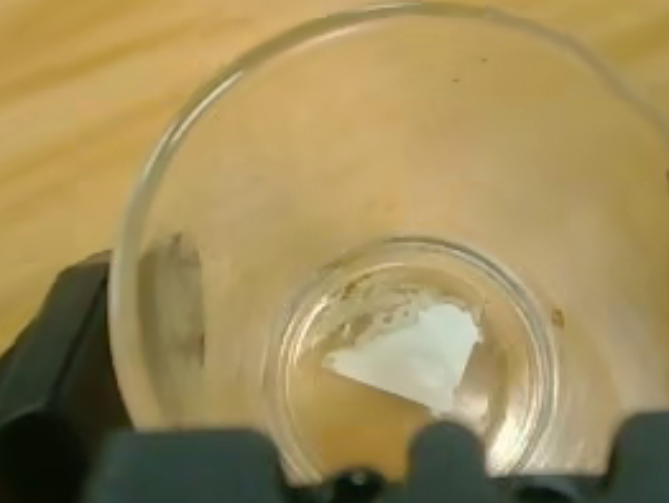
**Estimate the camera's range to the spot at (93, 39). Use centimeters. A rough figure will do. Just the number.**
19

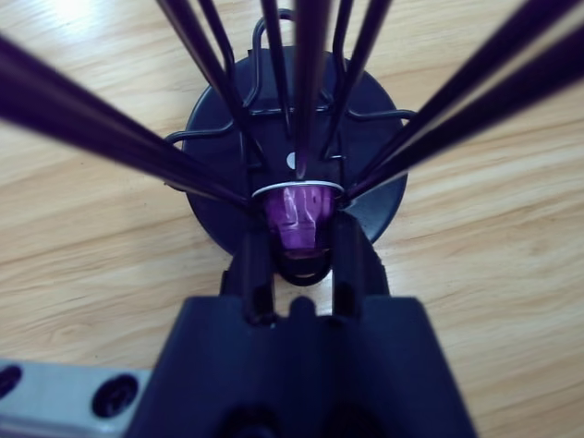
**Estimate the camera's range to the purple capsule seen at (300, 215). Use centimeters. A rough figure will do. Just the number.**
10

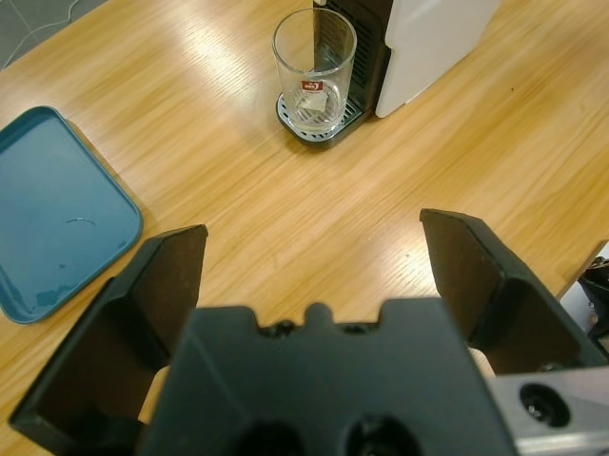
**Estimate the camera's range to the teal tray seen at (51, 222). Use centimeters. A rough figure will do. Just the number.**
31

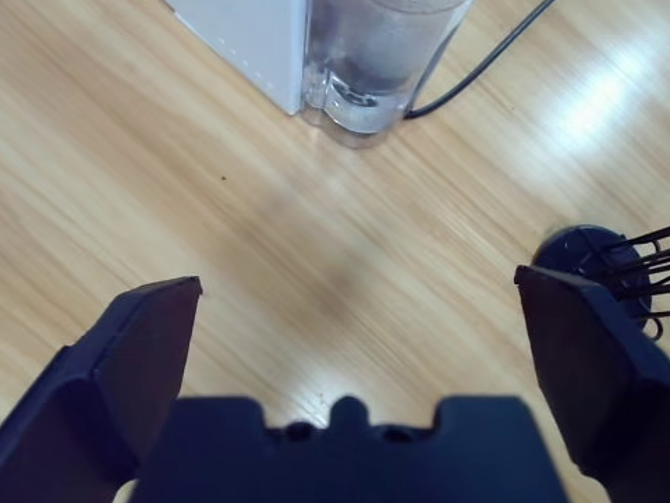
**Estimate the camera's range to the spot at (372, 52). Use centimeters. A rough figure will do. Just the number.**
25

